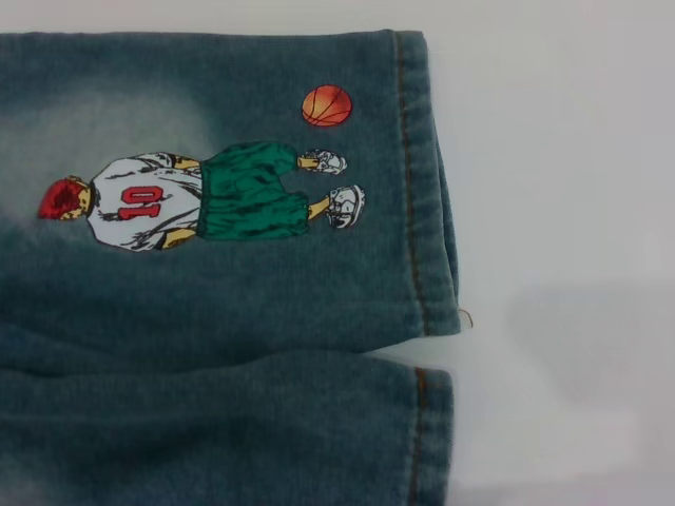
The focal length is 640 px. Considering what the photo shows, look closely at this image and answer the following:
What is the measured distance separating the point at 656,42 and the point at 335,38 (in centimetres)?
17.4

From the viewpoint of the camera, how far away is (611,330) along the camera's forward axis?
0.28 m

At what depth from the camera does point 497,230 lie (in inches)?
12.07

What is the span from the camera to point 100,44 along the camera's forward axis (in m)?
0.38

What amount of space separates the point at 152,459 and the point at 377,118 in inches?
7.74

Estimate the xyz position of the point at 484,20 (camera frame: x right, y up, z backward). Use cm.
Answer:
(7.9, 13.2, -36.4)

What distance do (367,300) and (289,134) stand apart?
0.10 m

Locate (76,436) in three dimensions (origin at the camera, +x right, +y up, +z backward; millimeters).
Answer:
(-112, -76, -269)

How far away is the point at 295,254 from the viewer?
0.31 metres

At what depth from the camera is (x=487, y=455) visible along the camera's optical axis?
26.3cm

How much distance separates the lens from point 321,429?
26.2cm

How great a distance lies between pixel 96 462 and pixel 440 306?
0.16m

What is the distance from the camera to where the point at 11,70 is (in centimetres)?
37.4

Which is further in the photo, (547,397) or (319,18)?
(319,18)

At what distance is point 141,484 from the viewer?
0.869 ft

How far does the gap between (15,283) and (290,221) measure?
136 mm

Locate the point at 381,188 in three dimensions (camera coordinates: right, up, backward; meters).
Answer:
(0.018, 0.033, -0.319)

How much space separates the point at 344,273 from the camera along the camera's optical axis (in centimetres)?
30.1

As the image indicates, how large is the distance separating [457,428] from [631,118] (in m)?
0.18

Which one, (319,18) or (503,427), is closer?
(503,427)
